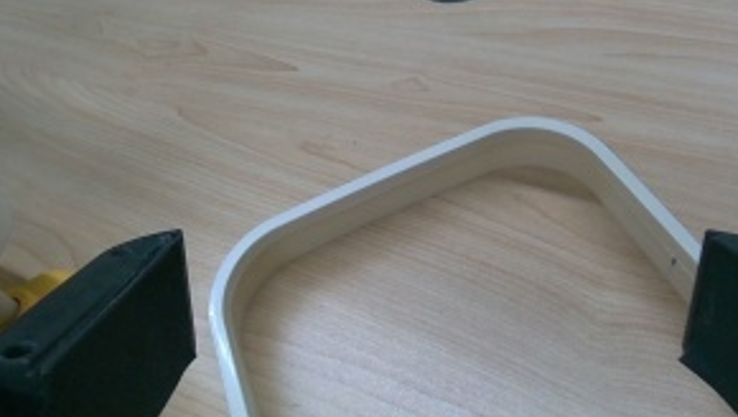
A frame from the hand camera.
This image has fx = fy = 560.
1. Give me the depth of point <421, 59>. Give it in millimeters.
318 millimeters
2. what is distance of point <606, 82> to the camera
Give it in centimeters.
28.0 centimeters
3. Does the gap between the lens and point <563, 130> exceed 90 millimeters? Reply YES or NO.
YES
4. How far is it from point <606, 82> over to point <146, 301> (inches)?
10.4 inches
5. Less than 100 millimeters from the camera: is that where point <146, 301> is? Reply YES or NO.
YES
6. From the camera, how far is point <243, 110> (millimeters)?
324 millimeters
